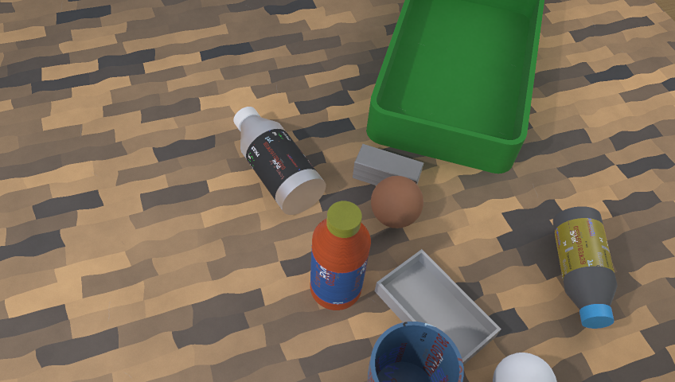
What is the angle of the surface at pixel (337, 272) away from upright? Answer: About 0 deg.
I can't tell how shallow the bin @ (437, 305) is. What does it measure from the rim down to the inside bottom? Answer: About 1.7 centimeters.
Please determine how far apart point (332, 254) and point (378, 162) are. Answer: About 18.6 centimeters.
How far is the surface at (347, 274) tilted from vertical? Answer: About 0 deg.
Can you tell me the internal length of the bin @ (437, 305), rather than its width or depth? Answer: About 10.7 centimeters.
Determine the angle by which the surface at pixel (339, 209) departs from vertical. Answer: About 90 deg.
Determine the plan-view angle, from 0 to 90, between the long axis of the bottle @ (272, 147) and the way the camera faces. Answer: About 38 deg.
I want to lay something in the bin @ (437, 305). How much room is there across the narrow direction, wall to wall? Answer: About 5.8 centimeters.
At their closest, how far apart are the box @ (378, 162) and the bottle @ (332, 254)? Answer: About 11.2 centimeters.
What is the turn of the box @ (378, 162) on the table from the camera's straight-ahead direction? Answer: About 75 deg.
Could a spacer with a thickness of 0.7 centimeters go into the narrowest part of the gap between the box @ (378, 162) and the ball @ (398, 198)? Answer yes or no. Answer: No.
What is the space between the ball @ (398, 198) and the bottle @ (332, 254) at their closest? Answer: About 5.5 centimeters.
